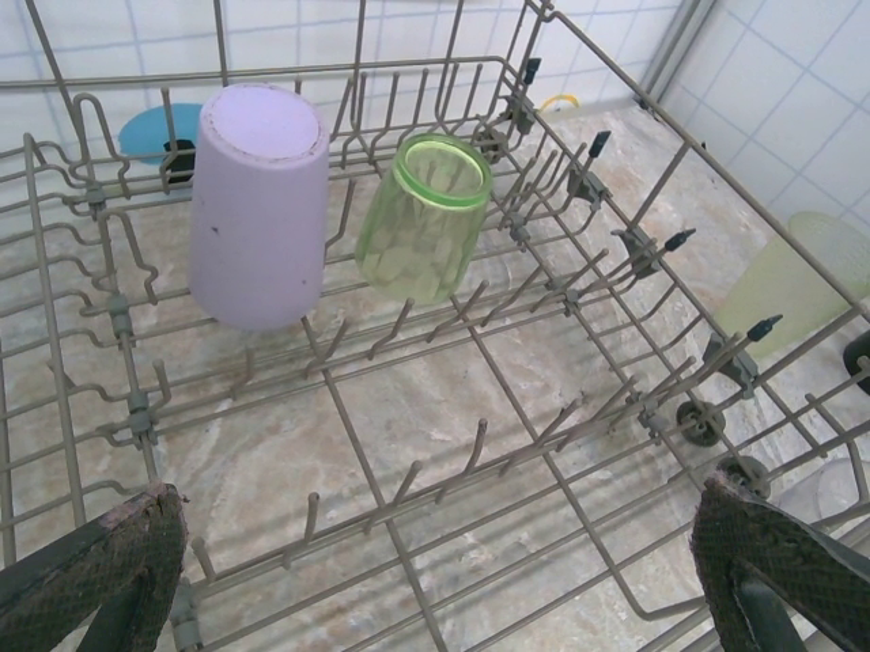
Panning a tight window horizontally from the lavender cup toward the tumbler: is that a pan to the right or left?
right
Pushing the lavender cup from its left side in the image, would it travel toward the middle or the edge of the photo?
the middle
